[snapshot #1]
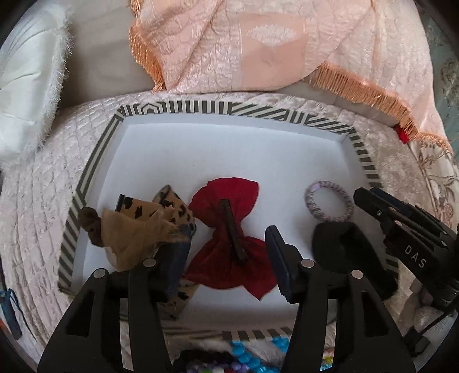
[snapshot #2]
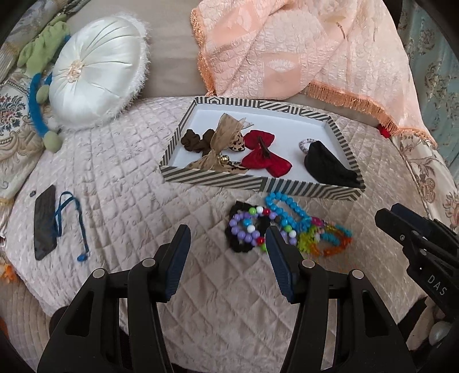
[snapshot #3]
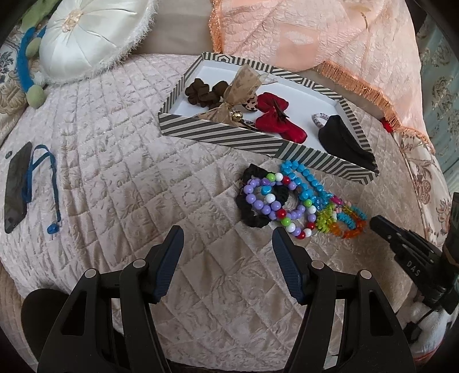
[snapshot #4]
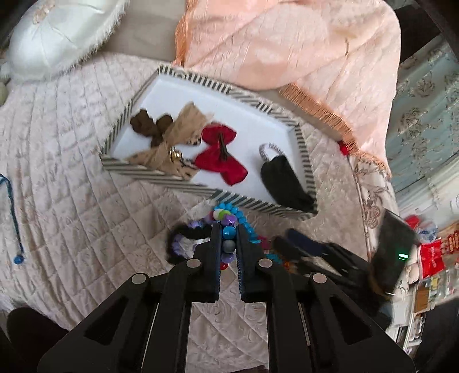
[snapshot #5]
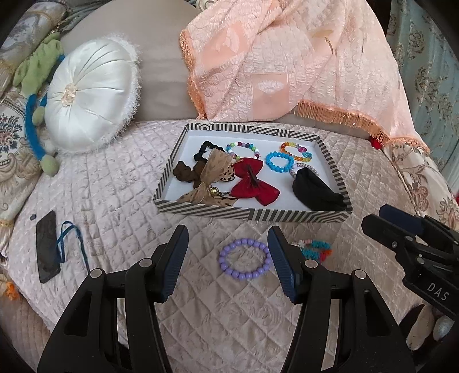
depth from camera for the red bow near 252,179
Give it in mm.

about 301 millimetres

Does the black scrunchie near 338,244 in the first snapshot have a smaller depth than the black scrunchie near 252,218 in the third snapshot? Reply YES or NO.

YES

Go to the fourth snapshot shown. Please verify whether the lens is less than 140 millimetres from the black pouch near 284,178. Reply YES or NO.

NO

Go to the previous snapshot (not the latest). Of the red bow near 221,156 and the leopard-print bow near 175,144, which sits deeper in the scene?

the red bow

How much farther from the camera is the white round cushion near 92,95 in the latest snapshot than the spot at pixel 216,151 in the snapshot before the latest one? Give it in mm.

61 millimetres

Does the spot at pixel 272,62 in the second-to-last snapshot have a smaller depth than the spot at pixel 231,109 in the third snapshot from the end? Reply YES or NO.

NO

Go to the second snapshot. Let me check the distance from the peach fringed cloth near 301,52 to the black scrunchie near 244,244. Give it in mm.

about 472 millimetres

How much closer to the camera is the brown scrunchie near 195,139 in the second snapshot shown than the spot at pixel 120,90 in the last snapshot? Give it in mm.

74 millimetres

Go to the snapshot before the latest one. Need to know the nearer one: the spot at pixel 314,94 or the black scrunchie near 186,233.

the black scrunchie near 186,233

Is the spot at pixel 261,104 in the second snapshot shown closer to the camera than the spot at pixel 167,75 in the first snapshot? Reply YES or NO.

NO

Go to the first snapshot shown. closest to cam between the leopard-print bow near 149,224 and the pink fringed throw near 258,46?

the leopard-print bow

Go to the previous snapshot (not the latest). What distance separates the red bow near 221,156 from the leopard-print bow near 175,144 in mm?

about 73 millimetres

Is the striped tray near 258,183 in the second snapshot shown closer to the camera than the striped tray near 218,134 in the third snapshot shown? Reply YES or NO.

NO

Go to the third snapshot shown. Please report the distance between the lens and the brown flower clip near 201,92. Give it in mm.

about 209 millimetres

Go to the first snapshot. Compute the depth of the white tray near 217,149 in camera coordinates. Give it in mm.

about 198 millimetres

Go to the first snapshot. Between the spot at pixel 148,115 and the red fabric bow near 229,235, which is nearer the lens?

the red fabric bow near 229,235

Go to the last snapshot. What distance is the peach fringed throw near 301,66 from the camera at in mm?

about 355 millimetres

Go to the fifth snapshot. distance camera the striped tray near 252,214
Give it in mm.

about 256 millimetres

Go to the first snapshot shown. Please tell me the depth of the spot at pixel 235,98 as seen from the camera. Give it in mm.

about 266 millimetres

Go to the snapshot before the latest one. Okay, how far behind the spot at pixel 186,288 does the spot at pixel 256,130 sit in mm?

about 277 millimetres

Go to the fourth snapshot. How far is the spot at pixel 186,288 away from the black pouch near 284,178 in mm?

about 226 millimetres

